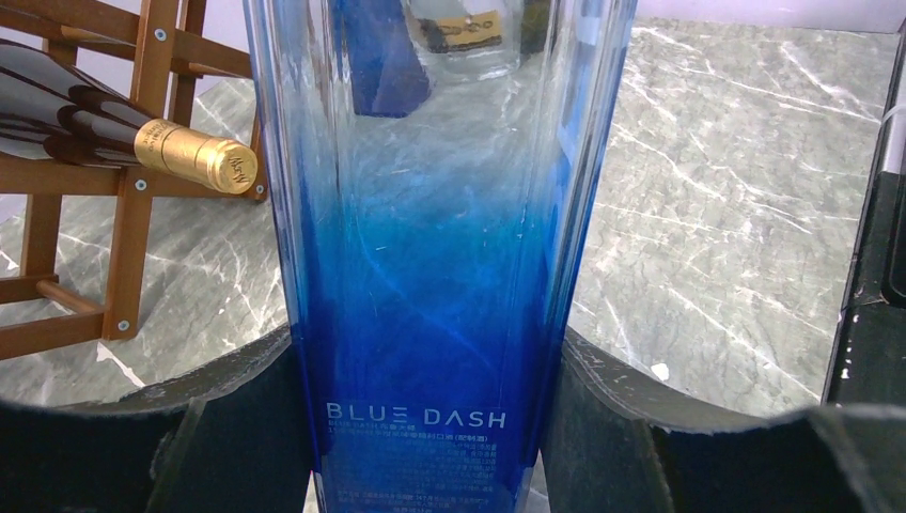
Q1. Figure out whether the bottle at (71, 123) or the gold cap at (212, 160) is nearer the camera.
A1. Weighing the gold cap at (212, 160) against the bottle at (71, 123) for camera distance, the nearer is the gold cap.

